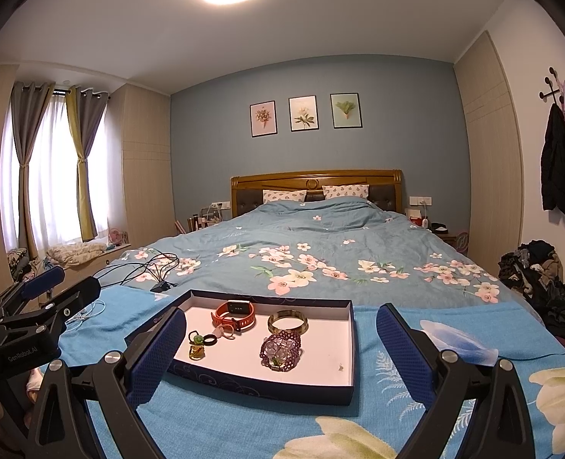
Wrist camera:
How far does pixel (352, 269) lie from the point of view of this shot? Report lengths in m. 0.845 m.
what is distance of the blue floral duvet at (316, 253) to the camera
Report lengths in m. It's about 0.971 m away.
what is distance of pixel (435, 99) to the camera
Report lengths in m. Pixel (435, 99) sits about 1.850 m away.
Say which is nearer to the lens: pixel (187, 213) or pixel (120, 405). That's pixel (120, 405).
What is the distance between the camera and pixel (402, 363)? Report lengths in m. Pixel (402, 363) sits about 0.076 m away.
